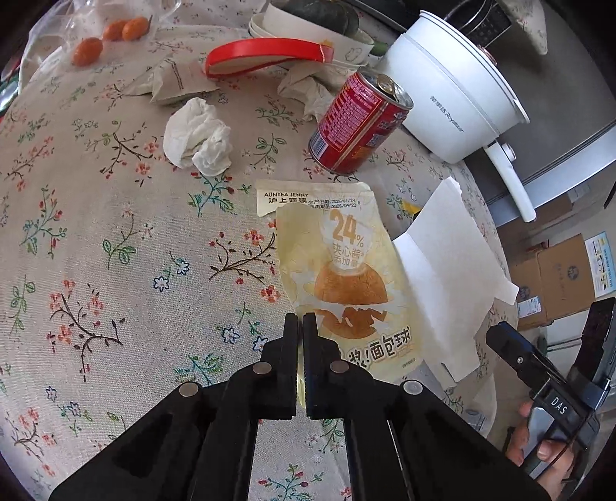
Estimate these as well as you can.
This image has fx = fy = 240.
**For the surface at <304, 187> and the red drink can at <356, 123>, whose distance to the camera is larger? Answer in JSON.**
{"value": "surface at <304, 187>"}

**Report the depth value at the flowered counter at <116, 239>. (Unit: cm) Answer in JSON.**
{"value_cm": 10.6}

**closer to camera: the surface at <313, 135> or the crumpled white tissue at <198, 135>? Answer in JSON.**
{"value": "crumpled white tissue at <198, 135>"}

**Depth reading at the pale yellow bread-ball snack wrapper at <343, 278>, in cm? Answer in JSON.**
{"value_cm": 14.1}

